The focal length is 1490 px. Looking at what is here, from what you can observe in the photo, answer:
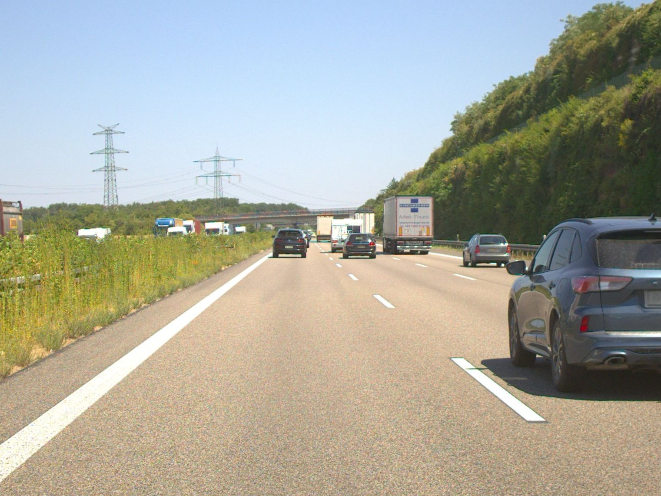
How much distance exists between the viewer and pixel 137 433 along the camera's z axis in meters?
11.1

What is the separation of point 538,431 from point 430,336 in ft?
34.1

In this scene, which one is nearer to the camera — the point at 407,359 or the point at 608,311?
the point at 608,311

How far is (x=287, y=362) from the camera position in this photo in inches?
684

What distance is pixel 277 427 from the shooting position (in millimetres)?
11645

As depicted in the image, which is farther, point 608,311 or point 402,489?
point 608,311

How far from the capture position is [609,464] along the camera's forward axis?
9.88 m

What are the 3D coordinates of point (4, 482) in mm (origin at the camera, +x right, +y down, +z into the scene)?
(-1969, 1402, 8953)

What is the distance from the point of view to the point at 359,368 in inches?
660

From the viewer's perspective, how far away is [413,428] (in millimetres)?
11751

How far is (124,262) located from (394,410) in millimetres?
20333

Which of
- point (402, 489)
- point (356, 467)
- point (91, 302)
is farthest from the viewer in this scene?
point (91, 302)

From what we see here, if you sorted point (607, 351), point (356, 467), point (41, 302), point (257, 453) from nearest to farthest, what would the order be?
point (356, 467) < point (257, 453) < point (607, 351) < point (41, 302)

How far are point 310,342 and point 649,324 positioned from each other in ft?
28.1

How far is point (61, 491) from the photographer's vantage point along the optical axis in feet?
28.5

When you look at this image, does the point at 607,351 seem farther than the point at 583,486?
Yes

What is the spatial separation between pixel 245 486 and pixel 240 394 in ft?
16.1

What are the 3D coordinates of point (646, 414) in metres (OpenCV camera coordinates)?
(2.65, 1.38, 12.53)

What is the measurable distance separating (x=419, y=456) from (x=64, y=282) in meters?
15.8

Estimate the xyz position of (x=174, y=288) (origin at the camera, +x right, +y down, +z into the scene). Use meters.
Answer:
(-3.57, 0.92, 34.07)

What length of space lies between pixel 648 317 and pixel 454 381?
353 centimetres

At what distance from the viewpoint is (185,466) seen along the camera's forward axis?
9613 millimetres

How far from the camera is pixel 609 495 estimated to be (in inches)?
339
